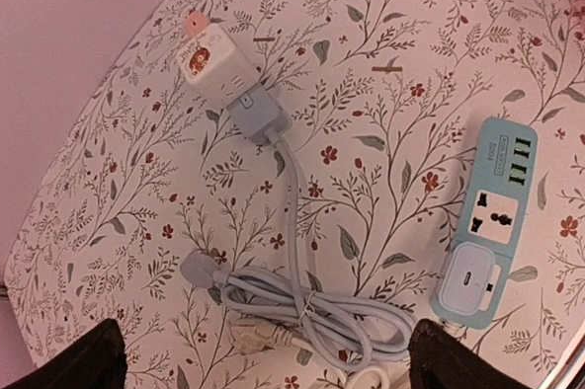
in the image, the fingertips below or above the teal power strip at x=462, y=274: below
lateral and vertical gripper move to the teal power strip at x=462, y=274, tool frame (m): right by 0.116 / down by 0.040
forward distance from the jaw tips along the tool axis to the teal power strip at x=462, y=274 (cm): 6.7
